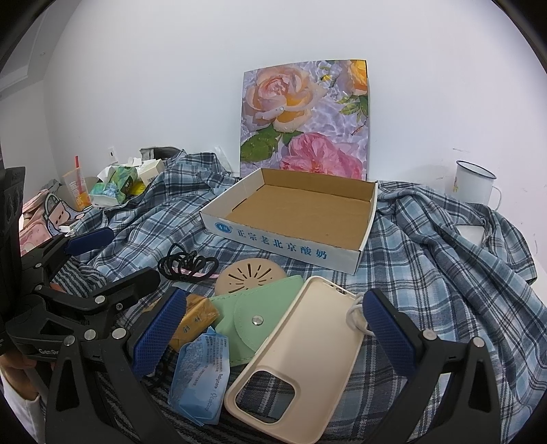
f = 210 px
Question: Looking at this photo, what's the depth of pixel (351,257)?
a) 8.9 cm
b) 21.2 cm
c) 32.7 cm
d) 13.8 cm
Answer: b

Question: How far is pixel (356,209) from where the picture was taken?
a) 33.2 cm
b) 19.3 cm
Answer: a

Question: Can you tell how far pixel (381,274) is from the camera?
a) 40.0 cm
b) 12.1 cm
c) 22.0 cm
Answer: c

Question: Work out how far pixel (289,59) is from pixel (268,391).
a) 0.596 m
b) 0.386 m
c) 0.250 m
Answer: a

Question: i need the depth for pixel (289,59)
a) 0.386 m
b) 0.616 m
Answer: a

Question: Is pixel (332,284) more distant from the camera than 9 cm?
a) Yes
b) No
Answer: a

